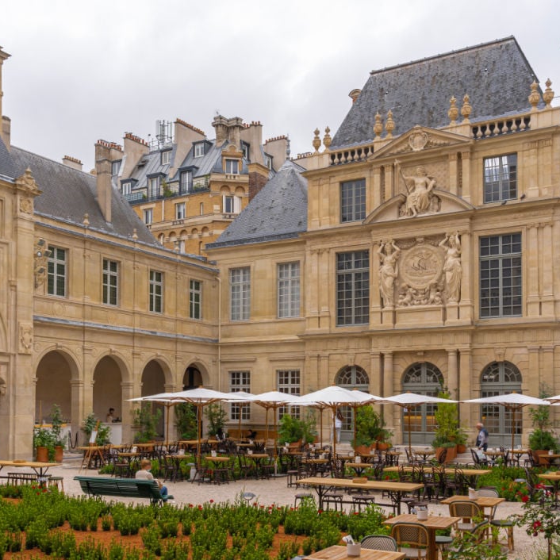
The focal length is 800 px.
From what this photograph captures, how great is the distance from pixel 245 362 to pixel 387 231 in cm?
780

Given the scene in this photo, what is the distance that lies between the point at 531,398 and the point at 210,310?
15.0 m

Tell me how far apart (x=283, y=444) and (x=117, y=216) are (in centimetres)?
1129

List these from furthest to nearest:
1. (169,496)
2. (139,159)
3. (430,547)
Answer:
1. (139,159)
2. (169,496)
3. (430,547)

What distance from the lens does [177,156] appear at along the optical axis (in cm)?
5163

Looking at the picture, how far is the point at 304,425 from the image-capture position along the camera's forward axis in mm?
24106

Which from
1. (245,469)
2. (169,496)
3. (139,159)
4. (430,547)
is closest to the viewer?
(430,547)

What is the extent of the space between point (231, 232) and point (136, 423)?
362 inches

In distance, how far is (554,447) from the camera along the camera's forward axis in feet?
70.0

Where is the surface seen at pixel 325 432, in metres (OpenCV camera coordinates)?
(1.57, 5.27, 27.65)

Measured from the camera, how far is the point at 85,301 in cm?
2553

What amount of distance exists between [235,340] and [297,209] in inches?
220

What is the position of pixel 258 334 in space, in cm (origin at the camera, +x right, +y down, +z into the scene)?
(-83, 207, 3063)

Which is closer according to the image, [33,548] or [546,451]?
[33,548]

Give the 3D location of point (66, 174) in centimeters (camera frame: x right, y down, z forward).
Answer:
(-756, -374, 2854)

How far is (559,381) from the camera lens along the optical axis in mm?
23924

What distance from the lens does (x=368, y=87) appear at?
3114 centimetres

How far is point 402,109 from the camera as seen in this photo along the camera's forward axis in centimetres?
2938

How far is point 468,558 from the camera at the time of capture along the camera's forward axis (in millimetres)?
6672

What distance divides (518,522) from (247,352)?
23.2m

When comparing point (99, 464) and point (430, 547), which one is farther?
point (99, 464)

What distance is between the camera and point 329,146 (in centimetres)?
2949
